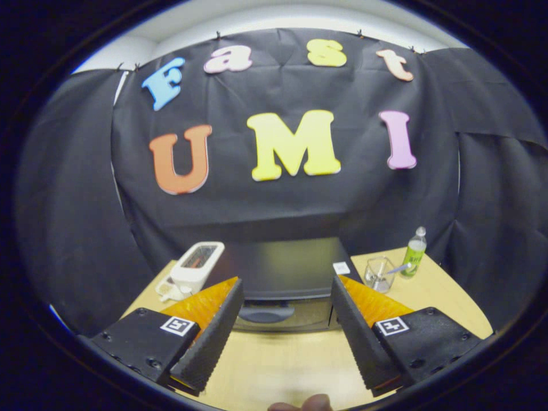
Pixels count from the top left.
Please compare the black toaster oven seen at column 284, row 274 and the green bottle seen at column 414, row 253 and say which is nearer to the camera.
the black toaster oven
What is the distance between the camera and the point at column 375, row 184, in centimeters?
approx. 70.1 cm
i need the depth for the point at column 422, row 165
Answer in centimeters.
approx. 66.2 cm
how far away is the point at column 266, row 88 from the camera in this shot
Answer in centimeters.
approx. 64.8 cm
From this vantage point, how far off is the white toaster seen at column 196, row 266, in centimeters?
approx. 44.8 cm
how far away is the green bottle seen at column 414, row 253 from the white toaster seen at column 196, row 266
Answer in centimeters.
approx. 64.6 cm
Please report the distance between the lens and the point at column 320, row 258. Answer in centimeters.
approx. 39.5 cm
So which is further, the point at column 299, row 79 or the point at column 388, row 282?
the point at column 299, row 79
